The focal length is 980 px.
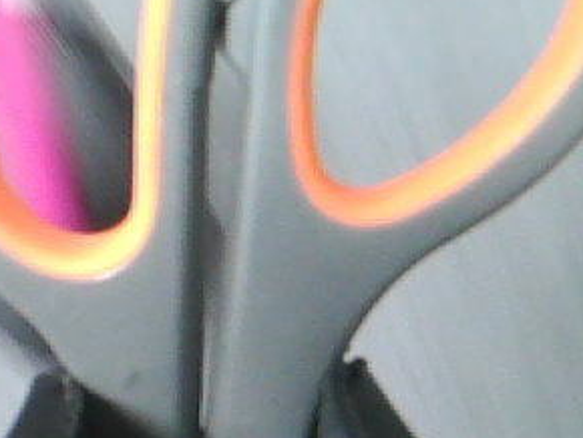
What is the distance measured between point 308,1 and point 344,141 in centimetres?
26.4

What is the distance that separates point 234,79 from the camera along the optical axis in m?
0.100

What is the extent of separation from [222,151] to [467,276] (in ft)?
0.772

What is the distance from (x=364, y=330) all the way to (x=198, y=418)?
0.730 feet

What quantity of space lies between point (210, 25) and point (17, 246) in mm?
30

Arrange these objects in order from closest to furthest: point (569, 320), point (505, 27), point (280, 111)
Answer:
point (280, 111) < point (569, 320) < point (505, 27)

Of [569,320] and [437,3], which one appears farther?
[437,3]

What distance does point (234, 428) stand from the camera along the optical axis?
105mm

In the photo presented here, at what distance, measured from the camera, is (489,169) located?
0.328 ft

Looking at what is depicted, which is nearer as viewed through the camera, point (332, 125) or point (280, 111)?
point (280, 111)

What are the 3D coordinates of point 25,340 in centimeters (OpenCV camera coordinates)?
(-9.5, 4.4, 34.8)

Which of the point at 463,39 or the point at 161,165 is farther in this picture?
the point at 463,39

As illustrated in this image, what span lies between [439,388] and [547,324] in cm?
3.9

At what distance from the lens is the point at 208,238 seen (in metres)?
0.104

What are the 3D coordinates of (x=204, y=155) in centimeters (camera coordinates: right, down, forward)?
(-0.9, -0.7, 10.2)

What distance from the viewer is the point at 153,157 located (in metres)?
0.102

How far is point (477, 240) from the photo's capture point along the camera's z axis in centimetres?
33.2

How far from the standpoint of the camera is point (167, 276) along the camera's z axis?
0.336 ft

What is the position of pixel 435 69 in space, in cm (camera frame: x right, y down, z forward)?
(5.2, -5.5, 36.4)

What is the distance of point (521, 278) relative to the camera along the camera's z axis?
0.323 m

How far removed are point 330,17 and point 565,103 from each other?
0.292 meters

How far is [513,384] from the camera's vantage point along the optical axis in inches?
12.18

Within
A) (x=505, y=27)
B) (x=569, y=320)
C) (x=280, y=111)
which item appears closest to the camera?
(x=280, y=111)
